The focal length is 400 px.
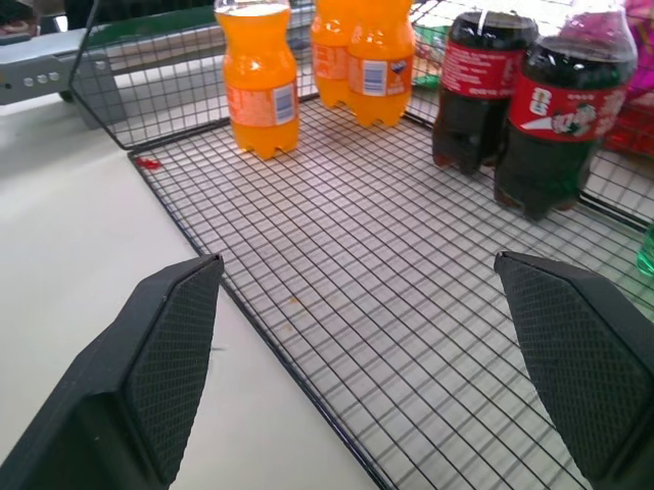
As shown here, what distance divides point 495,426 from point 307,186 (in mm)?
227

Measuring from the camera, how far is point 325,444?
0.183 meters

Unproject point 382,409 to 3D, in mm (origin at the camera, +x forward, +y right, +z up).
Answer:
(195, 29, -81)

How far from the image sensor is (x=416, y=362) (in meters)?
0.215

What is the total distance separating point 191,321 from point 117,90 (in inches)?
17.06

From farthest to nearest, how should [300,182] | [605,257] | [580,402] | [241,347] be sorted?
[300,182] → [605,257] → [241,347] → [580,402]

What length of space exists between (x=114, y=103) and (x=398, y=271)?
0.356m

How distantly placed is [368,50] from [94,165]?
0.901 ft

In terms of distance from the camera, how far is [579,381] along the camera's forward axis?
0.231 ft

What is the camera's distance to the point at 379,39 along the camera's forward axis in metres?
0.361

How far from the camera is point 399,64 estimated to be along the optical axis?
0.372 meters

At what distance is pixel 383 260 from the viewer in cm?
27.4

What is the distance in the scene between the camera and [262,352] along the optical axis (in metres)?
0.220

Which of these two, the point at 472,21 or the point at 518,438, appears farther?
the point at 472,21

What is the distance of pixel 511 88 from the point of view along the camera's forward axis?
0.937ft

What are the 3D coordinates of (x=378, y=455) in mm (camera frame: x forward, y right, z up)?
(179, 25, -95)

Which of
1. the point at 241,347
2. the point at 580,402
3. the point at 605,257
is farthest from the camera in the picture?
the point at 605,257

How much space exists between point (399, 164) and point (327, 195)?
3.17 inches

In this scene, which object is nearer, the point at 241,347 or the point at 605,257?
the point at 241,347

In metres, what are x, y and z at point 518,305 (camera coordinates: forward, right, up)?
(0.094, 0.046, -0.015)

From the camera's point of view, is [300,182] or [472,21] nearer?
[472,21]

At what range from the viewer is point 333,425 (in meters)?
0.189

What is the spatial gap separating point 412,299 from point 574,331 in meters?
0.177
